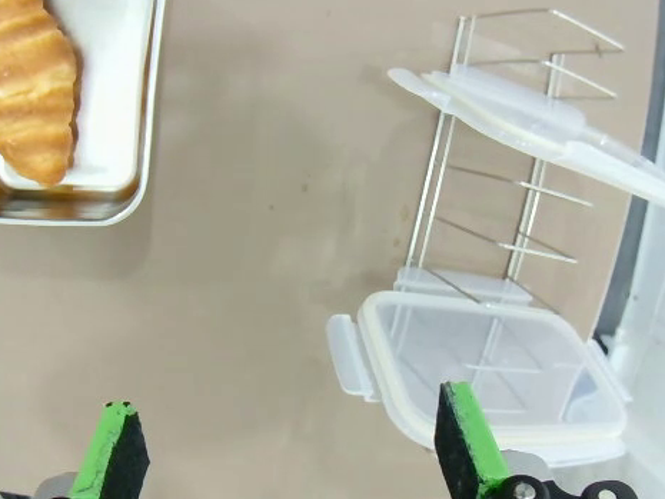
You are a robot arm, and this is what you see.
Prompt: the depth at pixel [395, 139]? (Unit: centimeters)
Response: about 36.6 cm

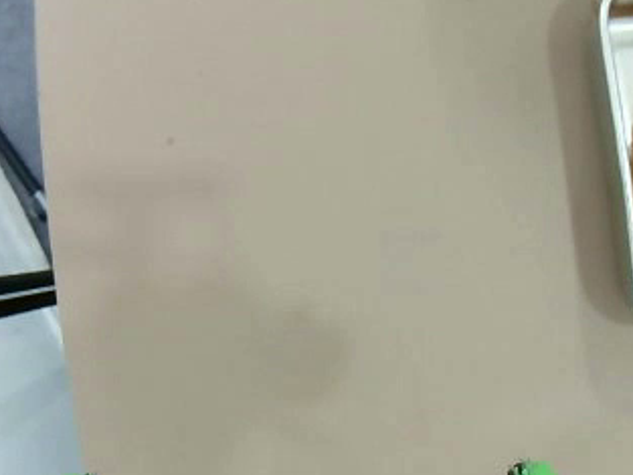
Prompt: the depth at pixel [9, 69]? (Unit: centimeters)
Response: about 134.4 cm

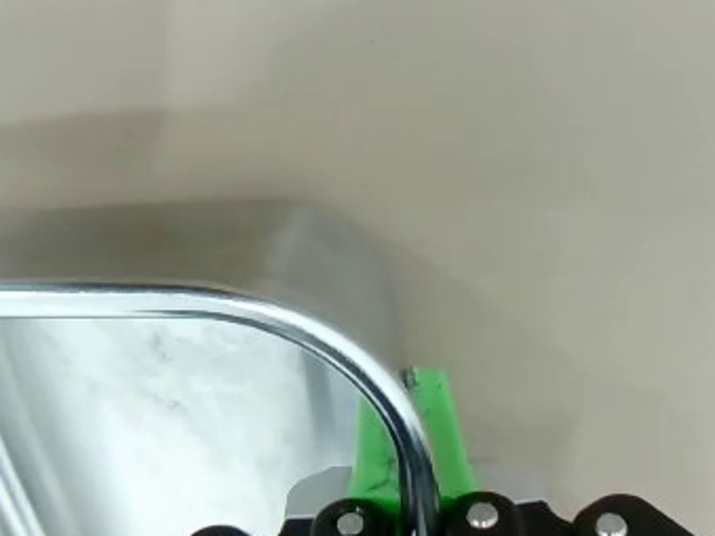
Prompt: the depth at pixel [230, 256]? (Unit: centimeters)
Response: about 13.7 cm

